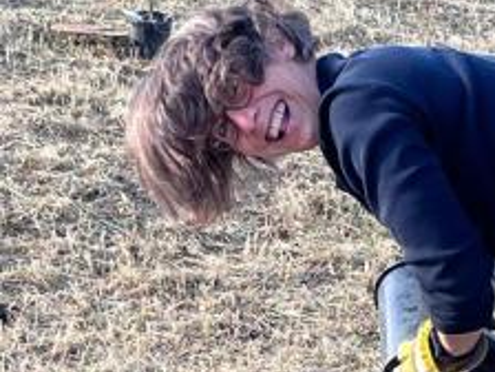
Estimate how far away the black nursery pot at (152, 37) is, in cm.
662.1
